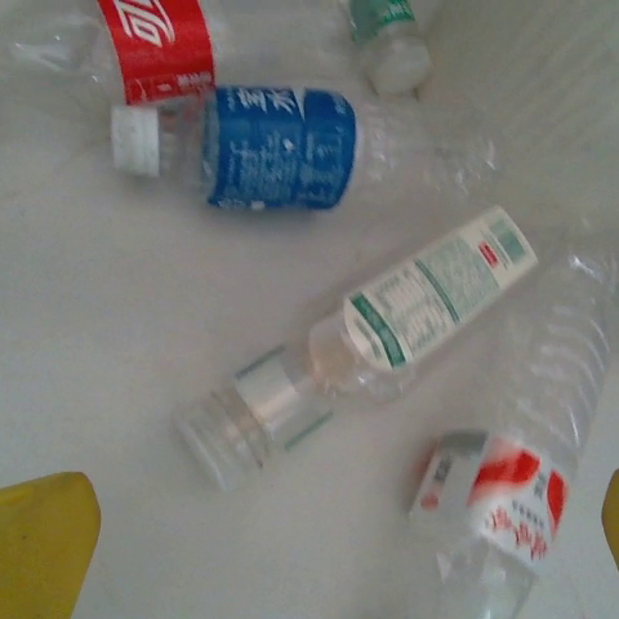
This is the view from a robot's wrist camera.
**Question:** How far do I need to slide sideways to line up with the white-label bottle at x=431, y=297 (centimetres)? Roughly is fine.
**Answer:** right by 4 centimetres

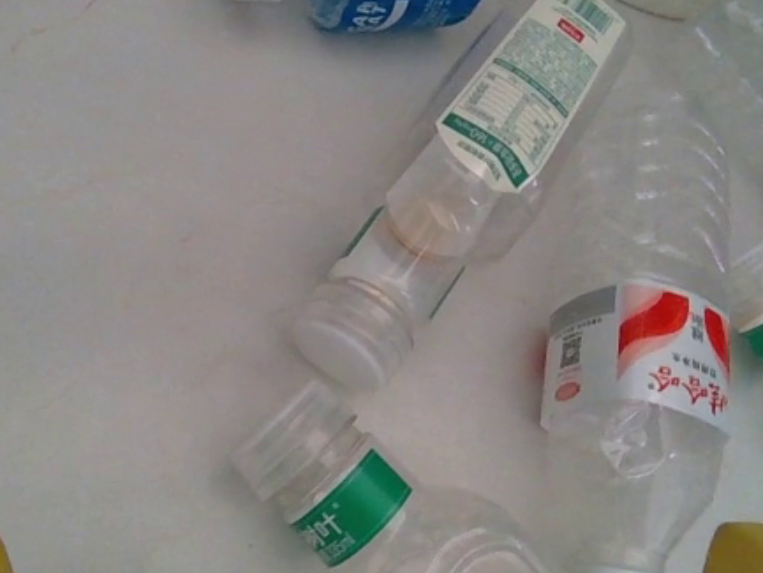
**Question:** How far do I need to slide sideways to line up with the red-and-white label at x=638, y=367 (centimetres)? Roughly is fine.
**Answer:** right by 10 centimetres

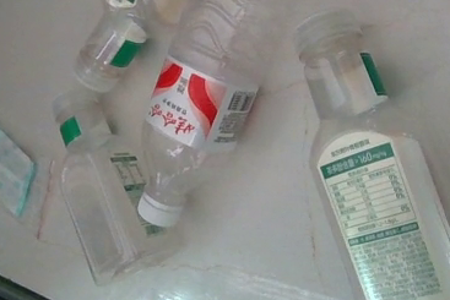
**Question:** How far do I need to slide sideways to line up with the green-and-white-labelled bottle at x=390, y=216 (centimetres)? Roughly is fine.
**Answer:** right by 9 centimetres

